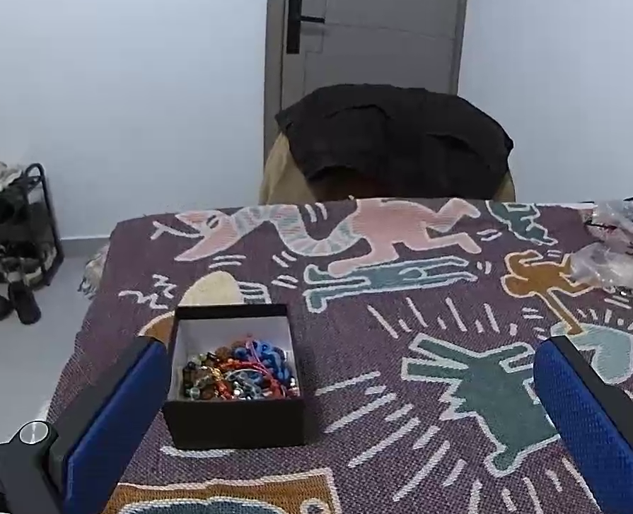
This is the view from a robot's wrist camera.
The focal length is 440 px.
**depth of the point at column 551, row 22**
115.1 cm

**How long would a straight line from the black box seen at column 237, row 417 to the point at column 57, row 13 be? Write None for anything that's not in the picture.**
179.8 cm

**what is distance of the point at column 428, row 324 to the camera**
45.9 cm

